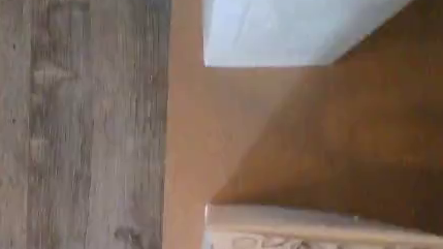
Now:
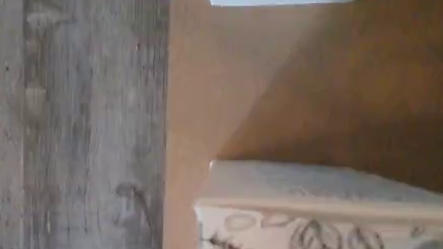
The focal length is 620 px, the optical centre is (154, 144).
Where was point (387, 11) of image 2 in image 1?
[361, 73]
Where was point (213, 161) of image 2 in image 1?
[208, 205]
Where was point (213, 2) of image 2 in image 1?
[207, 63]
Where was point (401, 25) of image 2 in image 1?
[374, 85]
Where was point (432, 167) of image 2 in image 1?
[405, 212]
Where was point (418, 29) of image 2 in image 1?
[389, 88]
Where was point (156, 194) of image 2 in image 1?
[152, 238]
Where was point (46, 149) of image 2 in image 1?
[49, 195]
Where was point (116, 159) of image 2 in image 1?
[114, 205]
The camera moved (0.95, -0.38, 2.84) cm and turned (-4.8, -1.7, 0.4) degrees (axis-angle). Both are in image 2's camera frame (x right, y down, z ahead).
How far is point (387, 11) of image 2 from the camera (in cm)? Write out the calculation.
In image 1: (361, 73)
Lens distortion: small
Corrected for the turn = (361, 73) rotated by (4.8, 1.7, -0.4) degrees = (384, 17)
Shift in y = 17 - 11 = 6 px, too small to triangulate
Depth by eye: about 29.0 cm
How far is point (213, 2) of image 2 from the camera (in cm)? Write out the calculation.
In image 1: (207, 63)
Lens distortion: small
Corrected for the turn = (207, 63) rotated by (4.8, 1.7, -0.4) degrees = (226, 9)
Shift in x = 226 - 213 = 13 px
Pixels from centre = 226 - 154 = 72 px
Depth = (focal length * move right - pixels from centre * move ahead) / shift = (620 * 0.95 - 72 * 2.84) / 13 = (589 - 204.48) / 13 = 384.52 / 13 = 29.6 cm
